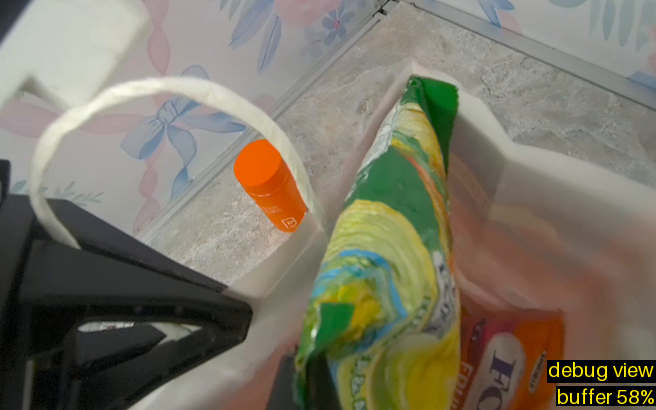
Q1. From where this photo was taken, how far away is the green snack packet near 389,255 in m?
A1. 0.100

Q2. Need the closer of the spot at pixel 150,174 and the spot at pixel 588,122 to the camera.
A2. spot at pixel 588,122

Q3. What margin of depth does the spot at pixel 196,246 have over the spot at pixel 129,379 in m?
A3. 0.357

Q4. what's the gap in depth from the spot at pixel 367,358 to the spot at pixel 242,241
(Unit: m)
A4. 0.387

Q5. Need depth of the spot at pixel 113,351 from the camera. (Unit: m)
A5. 0.145

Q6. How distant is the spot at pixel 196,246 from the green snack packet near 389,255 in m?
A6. 0.435

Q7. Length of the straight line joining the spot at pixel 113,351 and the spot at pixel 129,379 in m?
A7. 0.014

